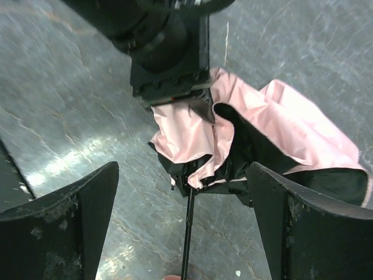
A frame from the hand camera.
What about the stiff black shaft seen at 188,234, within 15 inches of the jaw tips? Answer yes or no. yes
